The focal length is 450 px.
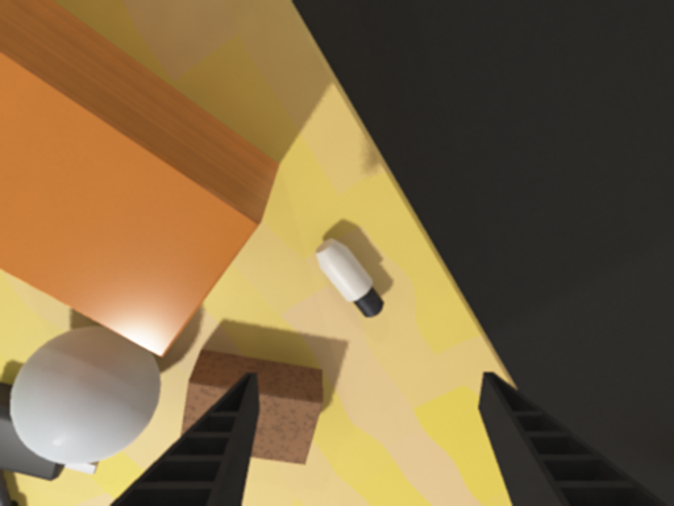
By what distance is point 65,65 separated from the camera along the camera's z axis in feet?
0.39

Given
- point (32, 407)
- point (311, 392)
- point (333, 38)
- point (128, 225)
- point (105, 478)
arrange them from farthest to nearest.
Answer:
point (333, 38), point (105, 478), point (311, 392), point (32, 407), point (128, 225)

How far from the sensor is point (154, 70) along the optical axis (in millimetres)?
175

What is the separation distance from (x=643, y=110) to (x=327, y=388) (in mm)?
1013

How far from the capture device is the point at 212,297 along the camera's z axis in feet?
0.70

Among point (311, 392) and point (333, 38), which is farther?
point (333, 38)

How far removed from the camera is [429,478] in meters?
0.27

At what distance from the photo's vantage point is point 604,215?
1.02 metres

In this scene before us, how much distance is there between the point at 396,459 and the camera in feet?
0.85

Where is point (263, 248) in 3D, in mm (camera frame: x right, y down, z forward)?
(-33, -2, 205)

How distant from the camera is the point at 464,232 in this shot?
1016 mm

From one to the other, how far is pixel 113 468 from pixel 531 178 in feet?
3.11

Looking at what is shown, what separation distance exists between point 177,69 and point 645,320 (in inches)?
50.96

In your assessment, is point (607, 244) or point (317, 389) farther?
point (607, 244)

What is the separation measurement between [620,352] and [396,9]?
99.7 cm

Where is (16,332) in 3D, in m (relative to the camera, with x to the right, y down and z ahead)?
(-0.153, 0.038, 0.215)

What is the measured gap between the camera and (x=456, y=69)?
2.900 feet

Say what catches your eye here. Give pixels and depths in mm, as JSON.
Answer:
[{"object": "box", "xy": [279, 401], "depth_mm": 207}, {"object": "ball", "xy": [84, 395], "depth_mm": 171}, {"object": "block", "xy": [115, 179], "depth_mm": 112}, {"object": "plug", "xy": [349, 277], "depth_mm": 197}]
